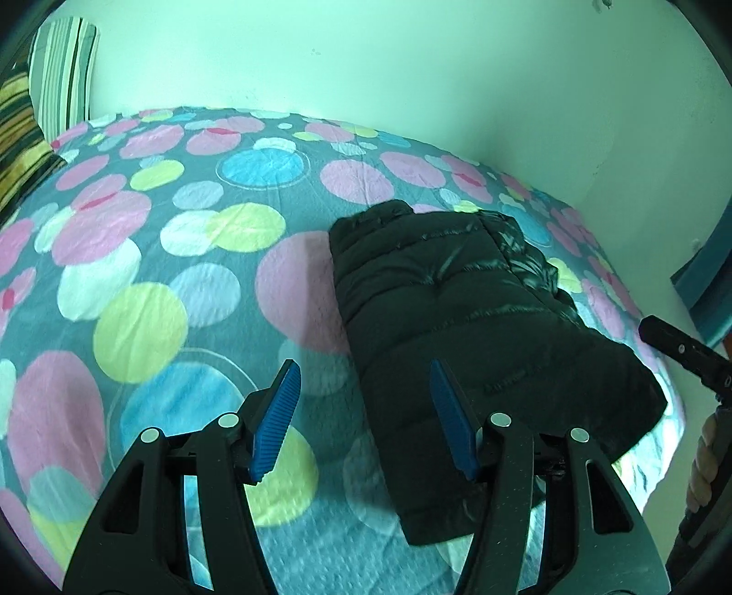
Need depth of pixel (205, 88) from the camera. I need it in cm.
~53.1 cm.
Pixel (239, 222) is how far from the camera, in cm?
~32.0 cm.
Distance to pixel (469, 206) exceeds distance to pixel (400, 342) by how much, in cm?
~35.2 cm.
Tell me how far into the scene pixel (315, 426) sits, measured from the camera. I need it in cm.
~19.2 cm.
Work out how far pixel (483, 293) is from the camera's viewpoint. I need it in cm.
~18.4 cm.
